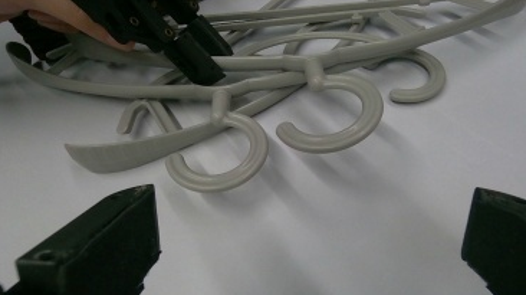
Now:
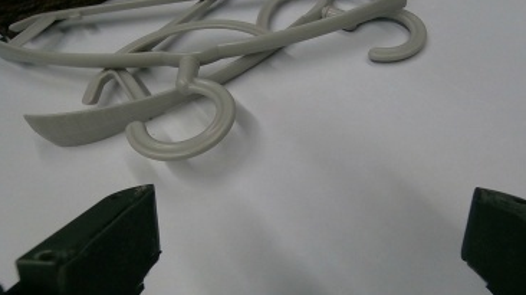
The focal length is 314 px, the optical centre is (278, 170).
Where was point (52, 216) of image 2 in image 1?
hidden
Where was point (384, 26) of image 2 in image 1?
[404, 66]
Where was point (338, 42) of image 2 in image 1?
[359, 80]
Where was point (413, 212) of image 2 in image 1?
[438, 249]
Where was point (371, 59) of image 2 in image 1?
[392, 100]
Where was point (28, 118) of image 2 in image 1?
[67, 147]
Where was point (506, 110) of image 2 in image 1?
[524, 152]
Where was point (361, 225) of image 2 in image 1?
[389, 260]
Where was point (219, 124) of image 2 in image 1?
[254, 159]
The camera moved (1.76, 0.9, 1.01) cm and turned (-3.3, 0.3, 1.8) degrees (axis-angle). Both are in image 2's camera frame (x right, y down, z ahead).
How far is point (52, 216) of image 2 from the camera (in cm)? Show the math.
In image 1: hidden, so can't triangulate
Estimated depth ≈ 18.5 cm
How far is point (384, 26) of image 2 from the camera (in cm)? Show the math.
In image 1: (404, 66)
Lens distortion: small
Corrected for the turn = (404, 66) rotated by (3.3, -0.3, -1.8) degrees = (401, 42)
Shift in x = 401 − 384 = 17 px
Pixels from centre = 401 − 278 = 123 px
Depth = (focal length × move right − pixels from centre × move ahead) / shift = (314 × 1.76 − 123 × 1.01) / 17 = (552.64 − 124.23) / 17 = 428.41 / 17 = 25.2 cm
